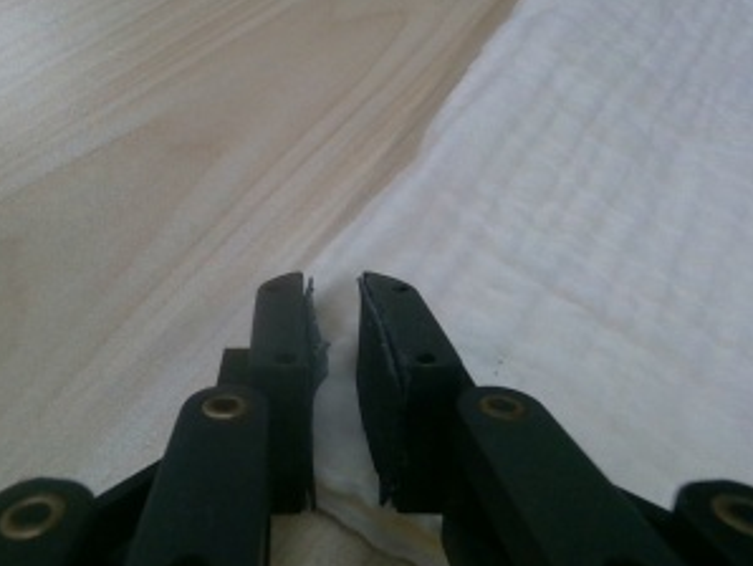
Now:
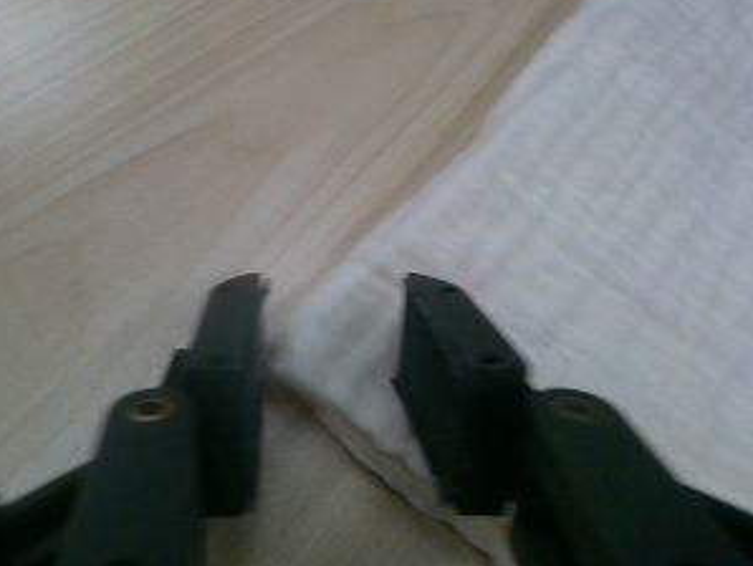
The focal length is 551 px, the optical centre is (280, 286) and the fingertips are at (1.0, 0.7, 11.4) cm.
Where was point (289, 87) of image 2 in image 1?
[231, 87]
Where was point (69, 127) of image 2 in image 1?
[13, 132]
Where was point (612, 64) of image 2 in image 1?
[546, 68]
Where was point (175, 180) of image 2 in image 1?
[115, 180]
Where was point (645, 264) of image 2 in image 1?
[593, 269]
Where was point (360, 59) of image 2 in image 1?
[302, 58]
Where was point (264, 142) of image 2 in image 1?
[204, 141]
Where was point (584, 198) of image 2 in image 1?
[526, 209]
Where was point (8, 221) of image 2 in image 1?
out of view
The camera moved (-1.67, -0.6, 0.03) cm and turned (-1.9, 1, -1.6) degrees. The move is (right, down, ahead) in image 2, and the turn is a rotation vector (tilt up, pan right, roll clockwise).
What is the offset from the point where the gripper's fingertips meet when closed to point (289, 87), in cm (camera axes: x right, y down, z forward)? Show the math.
Match in image 1: (231, 87)
Lens distortion: small
Without the rotation = (231, 87) rotated by (1.9, -1, 1.6) degrees = (227, 64)
Disparity in x = 227 - 289 = -62 px
Pixels from centre = 227 - 280 = -53 px
Depth = (focal length * move right - pixels from centre * move ahead) / disparity = (551 * (-1.67) - (-53) * 0.03) / (-62) = (-920.17 - (-1.59)) / (-62) = -918.58 / (-62) = 14.8 cm
Right of the camera = (x - centre x) * depth / focal length = (289 - 280) * 14.8 / 551 = 0.2 cm
Down from the camera = (y - centre y) * depth / focal length = (87 - 286) * 14.8 / 551 = -5.3 cm
From the fingertips = (right, down, depth) - fingertips = (0.2, -5.3, 14.8) - (1.0, 0.7, 11.4) = (-0.8, -6.0, 3.4) cm
Is that point where the fingertips would close? no
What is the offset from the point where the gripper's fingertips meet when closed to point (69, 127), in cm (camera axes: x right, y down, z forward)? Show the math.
Match in image 1: (13, 132)
Lens distortion: small
Without the rotation = (13, 132) rotated by (1.9, -1, 1.6) degrees = (3, 103)
Disparity in x = 3 - 69 = -66 px
Pixels from centre = 3 - 280 = -277 px
Depth = (focal length * move right - pixels from centre * move ahead) / disparity = (551 * (-1.67) - (-277) * 0.03) / (-66) = (-920.17 - (-8.31)) / (-66) = -911.86 / (-66) = 13.8 cm
Right of the camera = (x - centre x) * depth / focal length = (69 - 280) * 13.8 / 551 = -5.3 cm
Down from the camera = (y - centre y) * depth / focal length = (127 - 286) * 13.8 / 551 = -4.0 cm
From the fingertips = (right, down, depth) - fingertips = (-5.3, -4.0, 13.8) - (1.0, 0.7, 11.4) = (-6.3, -4.7, 2.4) cm
Is that point where the fingertips would close? no
